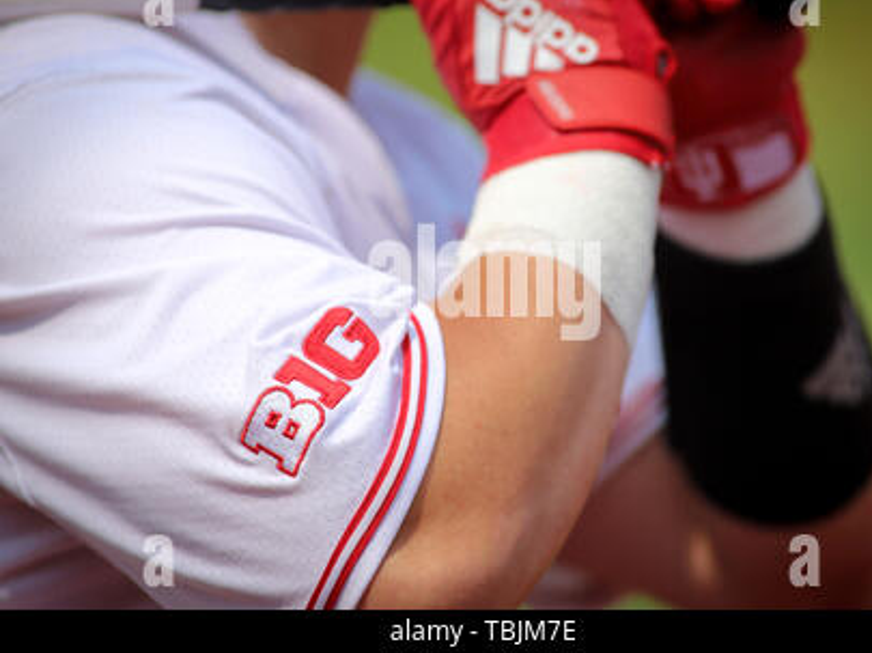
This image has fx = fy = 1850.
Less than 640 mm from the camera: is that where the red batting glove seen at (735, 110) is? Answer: No
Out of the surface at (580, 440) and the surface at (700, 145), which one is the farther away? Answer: The surface at (700, 145)
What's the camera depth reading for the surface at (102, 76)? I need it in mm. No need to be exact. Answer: 833 mm
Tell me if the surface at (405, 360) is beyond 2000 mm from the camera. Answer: No
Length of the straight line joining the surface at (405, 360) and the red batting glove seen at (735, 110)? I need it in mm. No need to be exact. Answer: 249 mm
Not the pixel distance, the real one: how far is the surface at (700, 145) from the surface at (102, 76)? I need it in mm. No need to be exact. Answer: 298 mm
